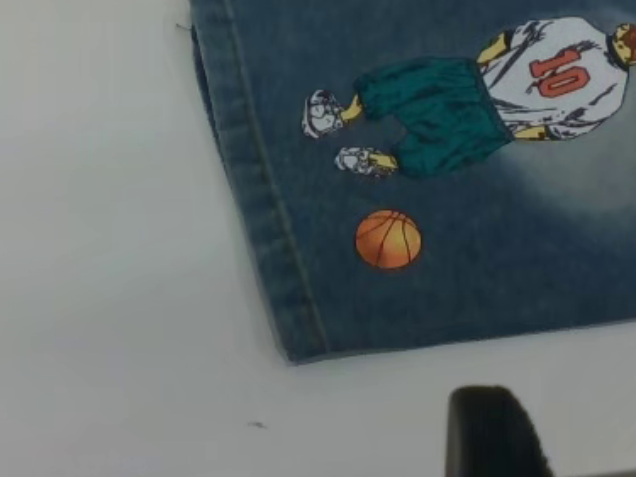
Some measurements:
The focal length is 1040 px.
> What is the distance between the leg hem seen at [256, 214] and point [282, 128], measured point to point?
I'd say 44 millimetres.
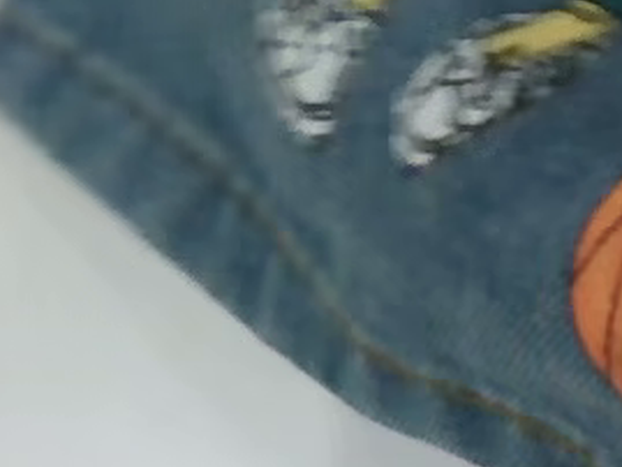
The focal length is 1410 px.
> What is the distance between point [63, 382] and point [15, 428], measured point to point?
I'd say 14 millimetres.
